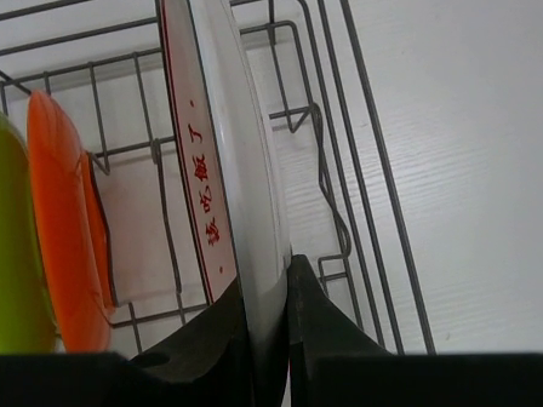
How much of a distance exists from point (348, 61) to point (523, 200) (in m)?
0.154

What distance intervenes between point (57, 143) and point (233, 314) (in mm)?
149

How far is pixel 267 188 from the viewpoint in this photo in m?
0.113

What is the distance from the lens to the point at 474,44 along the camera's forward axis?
32.9 centimetres

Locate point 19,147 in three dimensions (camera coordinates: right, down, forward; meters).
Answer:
(-0.119, -0.027, 0.232)

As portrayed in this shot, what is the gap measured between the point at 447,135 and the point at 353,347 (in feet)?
0.912

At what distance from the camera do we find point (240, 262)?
0.099 metres

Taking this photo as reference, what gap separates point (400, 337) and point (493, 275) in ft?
0.247

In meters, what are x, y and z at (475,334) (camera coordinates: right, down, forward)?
(0.136, 0.088, 0.310)

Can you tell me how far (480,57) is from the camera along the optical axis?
328mm

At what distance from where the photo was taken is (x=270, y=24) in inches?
13.10

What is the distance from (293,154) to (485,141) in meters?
0.132

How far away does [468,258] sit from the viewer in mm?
315

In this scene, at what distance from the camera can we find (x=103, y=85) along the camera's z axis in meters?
0.342

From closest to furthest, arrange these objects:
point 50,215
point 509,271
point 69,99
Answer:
point 50,215 < point 509,271 < point 69,99

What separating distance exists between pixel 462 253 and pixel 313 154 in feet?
0.397

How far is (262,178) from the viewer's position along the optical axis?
11.1cm

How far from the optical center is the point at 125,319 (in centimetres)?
32.4

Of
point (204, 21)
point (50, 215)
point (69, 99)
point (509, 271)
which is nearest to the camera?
point (204, 21)

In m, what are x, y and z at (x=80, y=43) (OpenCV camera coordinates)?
(-0.136, -0.114, 0.346)

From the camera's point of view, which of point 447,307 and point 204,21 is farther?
point 447,307

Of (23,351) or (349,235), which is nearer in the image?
(23,351)
